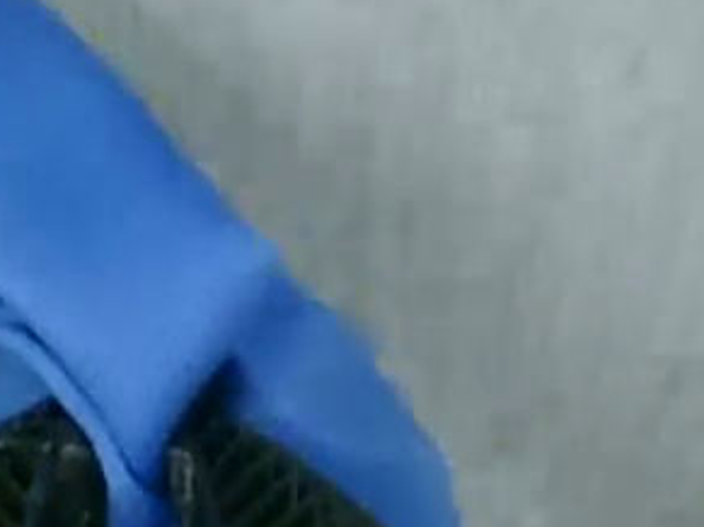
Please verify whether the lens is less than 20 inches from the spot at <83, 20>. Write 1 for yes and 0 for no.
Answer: 1
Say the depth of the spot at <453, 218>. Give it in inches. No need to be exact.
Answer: 11 inches or so.
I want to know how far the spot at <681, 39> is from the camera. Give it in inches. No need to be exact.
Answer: 12 inches from the camera.
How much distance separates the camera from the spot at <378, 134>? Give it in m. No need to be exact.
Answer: That's 0.29 meters.
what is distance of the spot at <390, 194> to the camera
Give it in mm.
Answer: 287 millimeters, roughly.
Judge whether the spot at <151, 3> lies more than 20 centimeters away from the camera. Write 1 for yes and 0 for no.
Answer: 1
